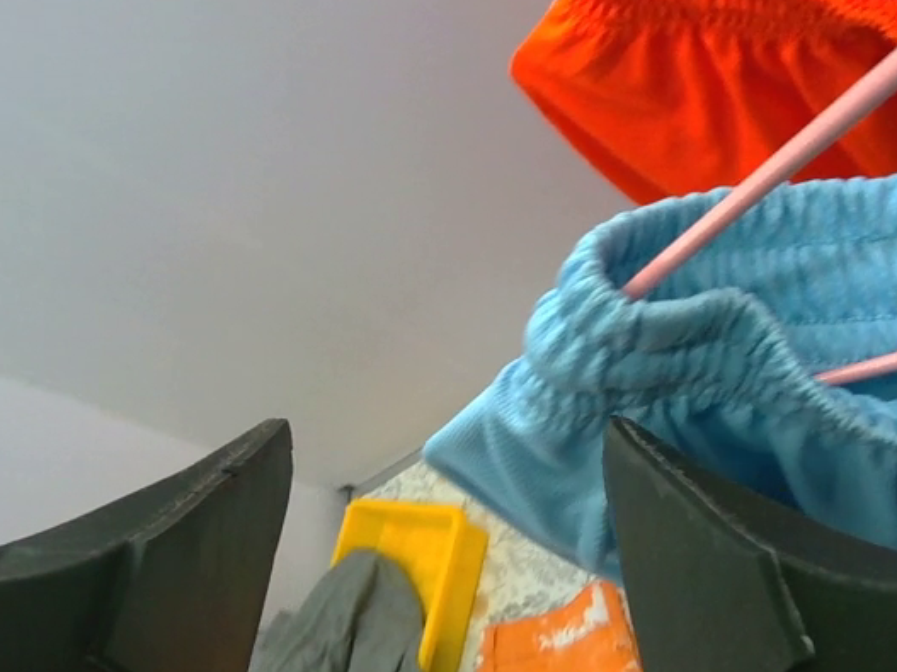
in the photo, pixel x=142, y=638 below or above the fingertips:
below
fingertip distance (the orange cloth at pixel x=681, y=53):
0.226 m
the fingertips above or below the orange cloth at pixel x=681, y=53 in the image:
below
